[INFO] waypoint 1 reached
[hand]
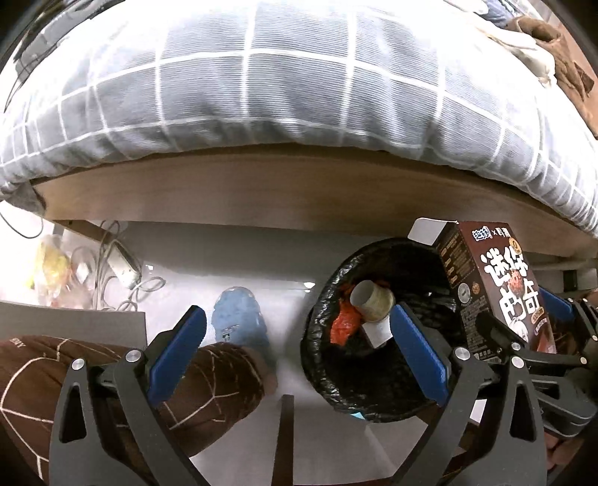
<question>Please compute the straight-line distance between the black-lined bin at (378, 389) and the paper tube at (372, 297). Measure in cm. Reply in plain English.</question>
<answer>The black-lined bin at (378, 389) and the paper tube at (372, 297) are 16.5 cm apart.</answer>
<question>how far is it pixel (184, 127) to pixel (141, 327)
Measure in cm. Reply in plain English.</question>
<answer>As the crow flies, pixel (184, 127) to pixel (141, 327) is 62.6 cm.</answer>
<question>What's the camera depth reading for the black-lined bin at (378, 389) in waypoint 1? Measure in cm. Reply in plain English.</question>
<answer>The camera's distance to the black-lined bin at (378, 389) in waypoint 1 comes out to 31.9 cm.</answer>
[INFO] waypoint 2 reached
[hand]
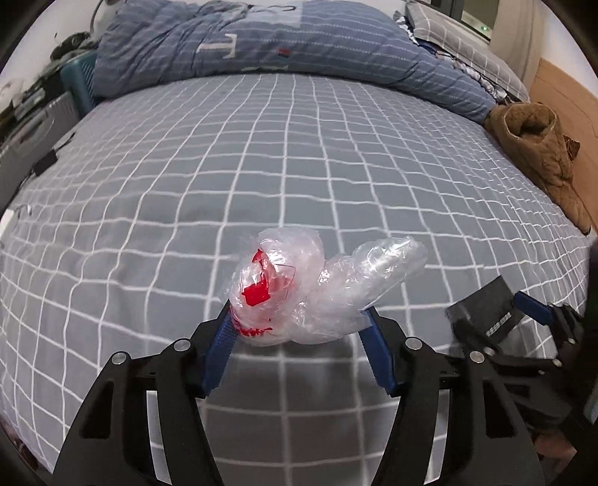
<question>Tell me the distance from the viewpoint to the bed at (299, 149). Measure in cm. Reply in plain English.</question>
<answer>From where the picture was taken, the bed at (299, 149) is about 27.6 cm away.</answer>
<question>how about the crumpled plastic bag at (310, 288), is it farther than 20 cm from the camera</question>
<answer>no</answer>
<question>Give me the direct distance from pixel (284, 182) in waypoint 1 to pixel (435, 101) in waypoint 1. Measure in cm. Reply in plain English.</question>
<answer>Taking depth into account, pixel (284, 182) in waypoint 1 and pixel (435, 101) in waypoint 1 are 13.4 cm apart.</answer>
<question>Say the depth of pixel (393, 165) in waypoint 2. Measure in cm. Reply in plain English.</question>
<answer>The estimated depth of pixel (393, 165) in waypoint 2 from the camera is 27.7 cm.</answer>
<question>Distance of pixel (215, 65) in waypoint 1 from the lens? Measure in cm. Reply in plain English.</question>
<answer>The z-distance from the camera to pixel (215, 65) in waypoint 1 is 8.0 cm.</answer>
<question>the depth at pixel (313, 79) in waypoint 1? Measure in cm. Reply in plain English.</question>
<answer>Along the camera's viewing axis, pixel (313, 79) in waypoint 1 is 8.5 cm out.</answer>
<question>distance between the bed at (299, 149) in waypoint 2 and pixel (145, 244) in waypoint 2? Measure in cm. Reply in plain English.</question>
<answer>From the bed at (299, 149) in waypoint 2 to pixel (145, 244) in waypoint 2 it is 21.1 cm.</answer>
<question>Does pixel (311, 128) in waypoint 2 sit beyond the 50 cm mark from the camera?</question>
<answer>no</answer>
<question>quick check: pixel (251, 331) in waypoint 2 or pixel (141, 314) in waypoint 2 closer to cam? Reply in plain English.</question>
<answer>Between pixel (251, 331) in waypoint 2 and pixel (141, 314) in waypoint 2, the one closer to the camera is pixel (251, 331) in waypoint 2.</answer>
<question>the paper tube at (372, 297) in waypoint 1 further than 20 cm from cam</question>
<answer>yes</answer>
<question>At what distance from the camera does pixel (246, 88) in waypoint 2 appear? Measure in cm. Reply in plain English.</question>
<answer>The distance from the camera to pixel (246, 88) in waypoint 2 is 46.0 cm.</answer>
